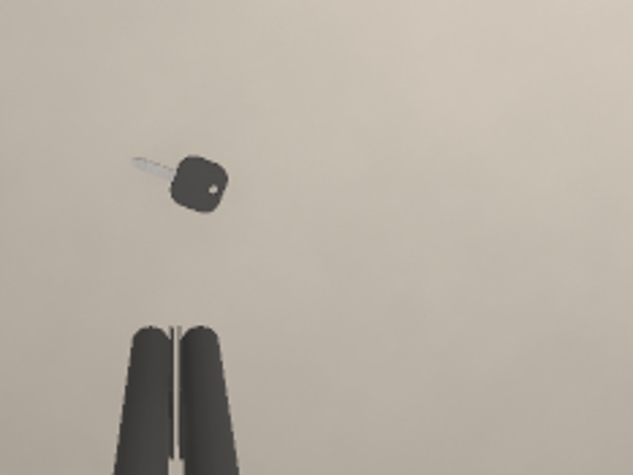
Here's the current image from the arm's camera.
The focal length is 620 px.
Input: From this vantage point, how far off is the spot at [357, 101], in inches? Answer in a sentence.
Output: The depth is 11.1 in.
Input: Measure how far the spot at [142, 297] and the key seen at [191, 180] are from each other. Use inches. Tell me briefly.
Output: Best guess: 2.4 in.
Input: how far between the spot at [512, 343] and the spot at [33, 245]
Use inches. Tell me briefly.
Output: About 9.1 in, straight-line.
Input: What is the depth separation between the key seen at [191, 180] and the spot at [512, 343], the farther of the two, in inches? Answer in a sentence.
Output: My estimate is 2.4 in.
Input: Not the pixel distance, the real one: how far is the spot at [357, 101] from the spot at [80, 131], in inches? Answer in a sentence.
Output: That's roughly 4.8 in.
